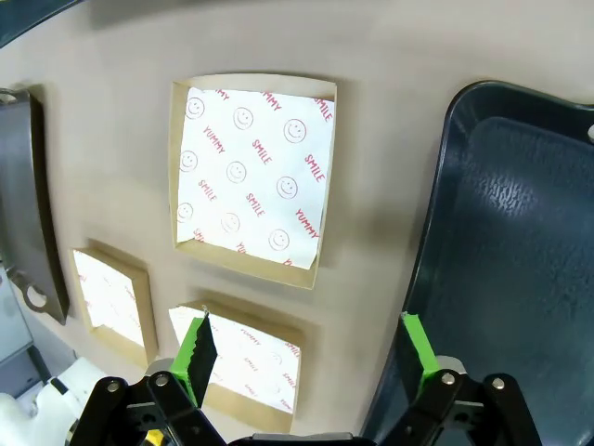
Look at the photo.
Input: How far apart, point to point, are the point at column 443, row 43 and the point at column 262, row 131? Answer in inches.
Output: A string stretched from the point at column 443, row 43 to the point at column 262, row 131 would measure 5.7 inches.
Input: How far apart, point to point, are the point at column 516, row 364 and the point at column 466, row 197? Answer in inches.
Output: A string stretched from the point at column 516, row 364 to the point at column 466, row 197 would measure 5.9 inches.
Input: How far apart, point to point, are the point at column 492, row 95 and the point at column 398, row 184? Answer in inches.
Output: A string stretched from the point at column 492, row 95 to the point at column 398, row 184 would measure 3.4 inches.
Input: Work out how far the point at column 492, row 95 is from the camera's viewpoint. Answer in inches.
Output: The point at column 492, row 95 lies at roughly 6.5 inches from the camera.
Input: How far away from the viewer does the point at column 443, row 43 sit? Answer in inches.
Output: Looking through the camera, the point at column 443, row 43 is about 7.0 inches away.
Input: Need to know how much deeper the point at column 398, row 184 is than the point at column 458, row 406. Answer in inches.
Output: The camera's distance to the point at column 398, row 184 is greater than its distance to the point at column 458, row 406 by 5.4 inches.
